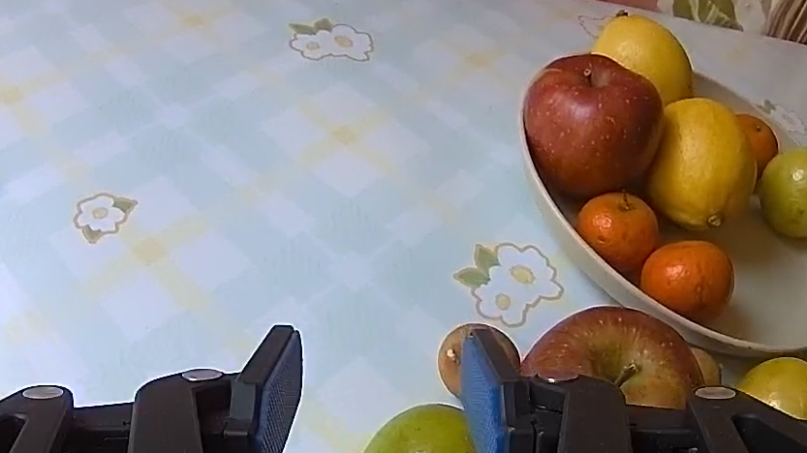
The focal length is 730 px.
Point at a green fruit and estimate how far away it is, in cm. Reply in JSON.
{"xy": [799, 184], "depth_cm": 32.3}
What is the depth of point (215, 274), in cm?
25.9
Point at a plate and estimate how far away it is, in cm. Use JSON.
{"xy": [799, 288], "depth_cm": 31.5}
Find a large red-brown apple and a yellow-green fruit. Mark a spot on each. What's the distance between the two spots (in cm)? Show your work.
Large red-brown apple: at (589, 114), depth ≈ 28.9 cm
Yellow-green fruit: at (702, 166), depth ≈ 29.6 cm
Offset across the image ≈ 5.9 cm
Depth offset = 29.6 − 28.9 = 0.7 cm
Straight-line distance = √(offset across the image² + depth offset²) = √(5.9² + 0.7²) = 5.9 cm
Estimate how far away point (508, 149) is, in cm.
34.8
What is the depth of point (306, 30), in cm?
38.0
